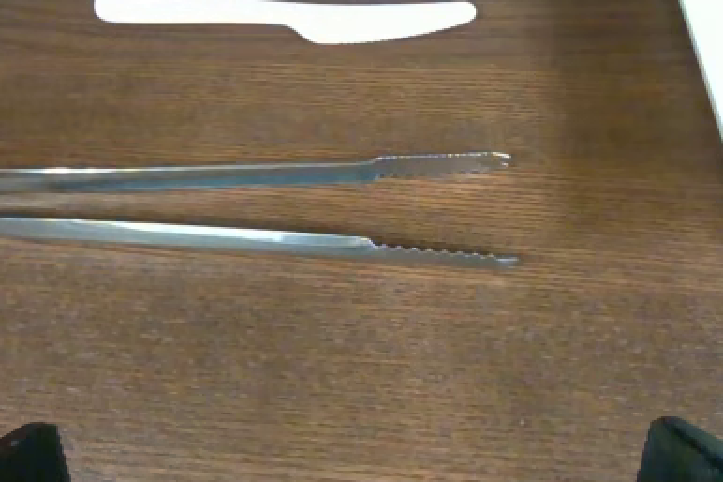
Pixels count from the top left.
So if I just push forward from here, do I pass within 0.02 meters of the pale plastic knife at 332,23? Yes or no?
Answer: no
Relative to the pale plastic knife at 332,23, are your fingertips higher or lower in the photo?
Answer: lower
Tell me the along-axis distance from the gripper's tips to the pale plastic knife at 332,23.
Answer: 21.0 centimeters
